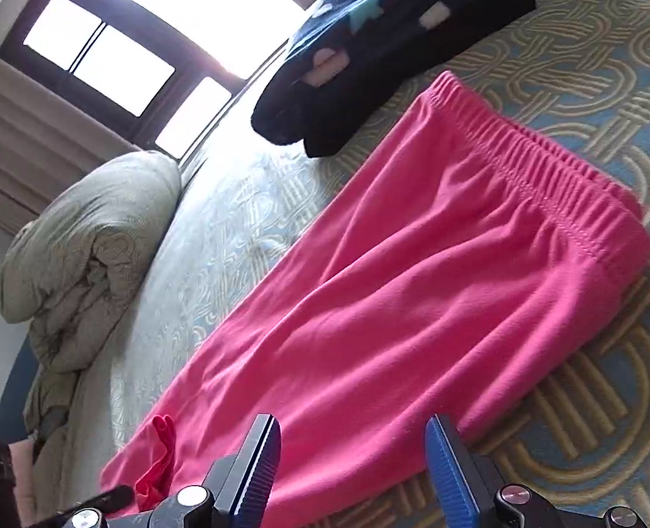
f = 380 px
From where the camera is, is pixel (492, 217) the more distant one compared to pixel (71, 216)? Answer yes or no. no
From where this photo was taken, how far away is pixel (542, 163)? The distance from the camera to pixel (542, 163) is 124 millimetres.
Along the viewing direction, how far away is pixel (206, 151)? In camera coordinates, pixel (206, 151) has a depth of 1254 millimetres.
